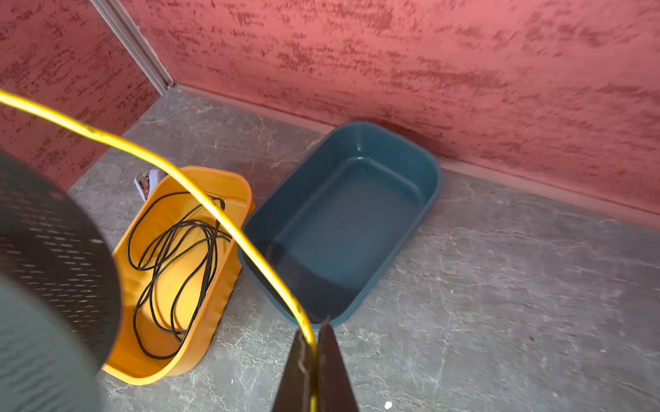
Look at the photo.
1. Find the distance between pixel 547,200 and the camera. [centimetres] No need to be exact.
38 cm or so.
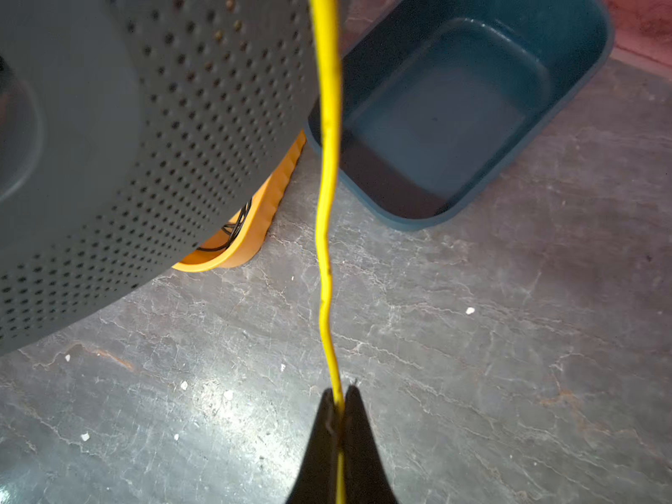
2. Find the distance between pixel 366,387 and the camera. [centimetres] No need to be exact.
26 cm or so.
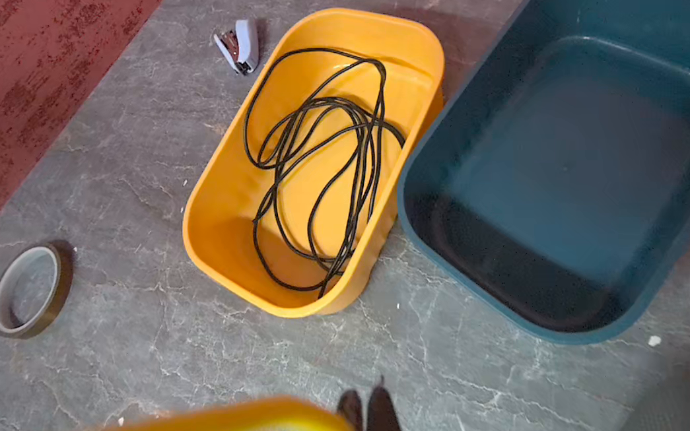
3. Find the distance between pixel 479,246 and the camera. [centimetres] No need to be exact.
35 cm or so.
